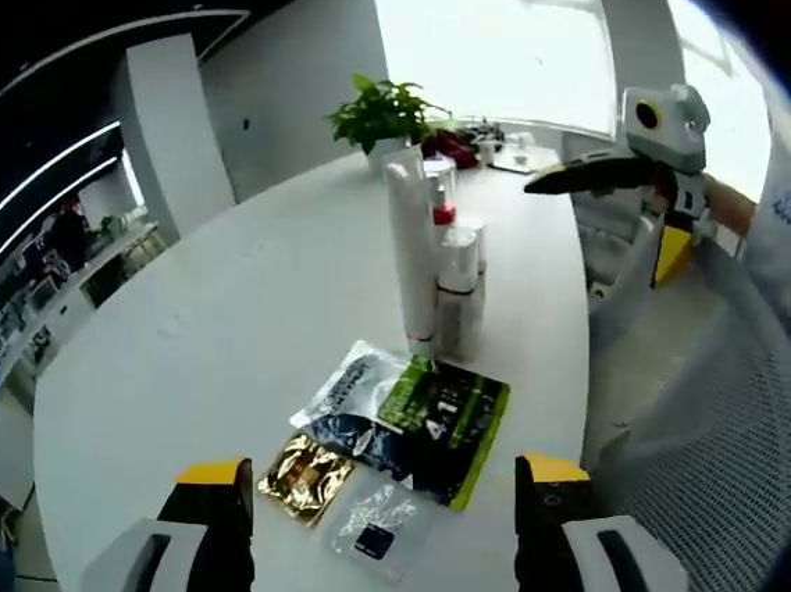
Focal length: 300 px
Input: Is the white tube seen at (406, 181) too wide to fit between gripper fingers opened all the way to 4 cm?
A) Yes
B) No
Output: B
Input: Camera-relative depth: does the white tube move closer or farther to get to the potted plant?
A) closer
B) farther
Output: B
